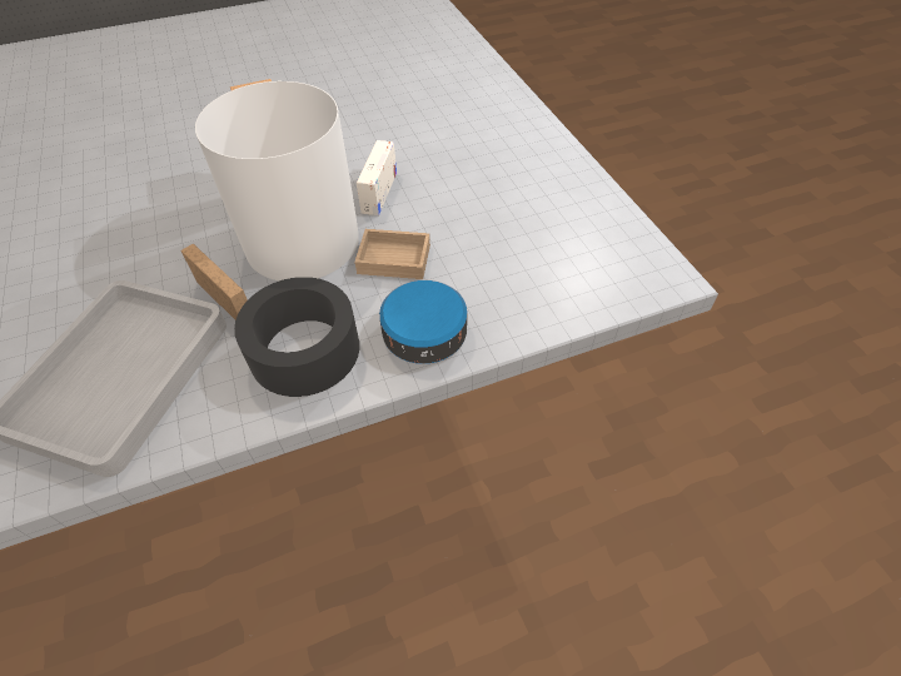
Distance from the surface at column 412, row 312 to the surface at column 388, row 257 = 12 cm
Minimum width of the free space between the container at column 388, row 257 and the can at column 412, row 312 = 3 cm
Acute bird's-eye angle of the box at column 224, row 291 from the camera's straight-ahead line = 44 deg
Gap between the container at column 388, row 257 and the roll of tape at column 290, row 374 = 6 cm
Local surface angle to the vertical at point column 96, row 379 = 90 deg
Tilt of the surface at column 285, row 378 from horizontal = 90 deg
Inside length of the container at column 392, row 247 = 7 cm
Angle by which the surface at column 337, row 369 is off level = 90 deg
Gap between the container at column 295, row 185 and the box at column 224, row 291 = 4 cm
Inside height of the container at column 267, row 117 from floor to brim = 15 cm
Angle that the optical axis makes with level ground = 52 deg
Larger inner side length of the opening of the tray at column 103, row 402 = 17 cm
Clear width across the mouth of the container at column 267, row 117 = 13 cm
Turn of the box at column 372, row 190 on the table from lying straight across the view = 79 deg
